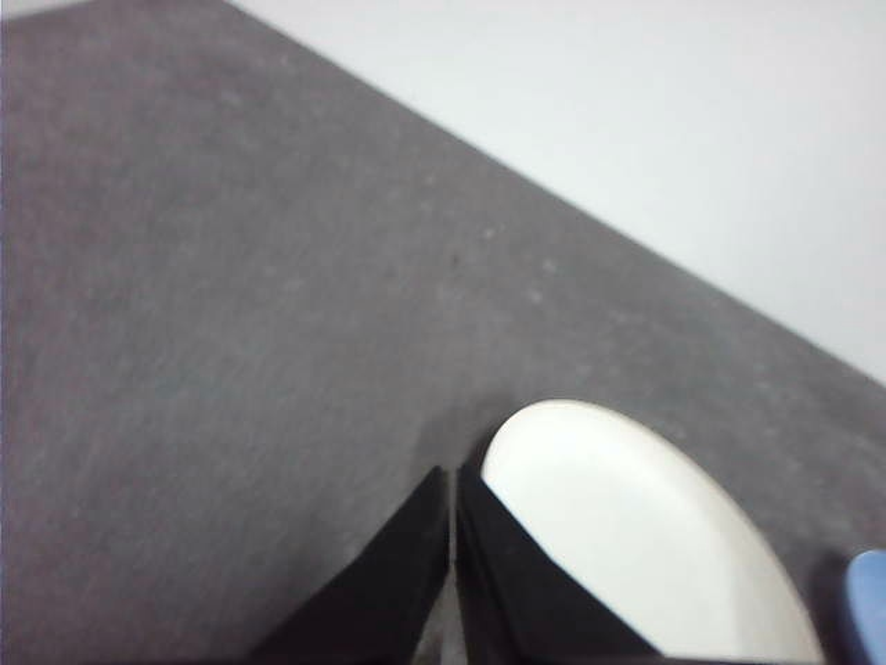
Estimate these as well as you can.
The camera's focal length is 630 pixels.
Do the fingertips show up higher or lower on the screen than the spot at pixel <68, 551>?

higher

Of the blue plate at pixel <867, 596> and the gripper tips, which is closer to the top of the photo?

the gripper tips

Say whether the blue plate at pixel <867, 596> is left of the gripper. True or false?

false

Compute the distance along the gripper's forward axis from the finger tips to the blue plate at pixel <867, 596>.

around 0.222 meters

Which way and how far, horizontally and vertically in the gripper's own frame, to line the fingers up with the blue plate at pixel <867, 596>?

right 0.271 meters, then down 0.236 meters

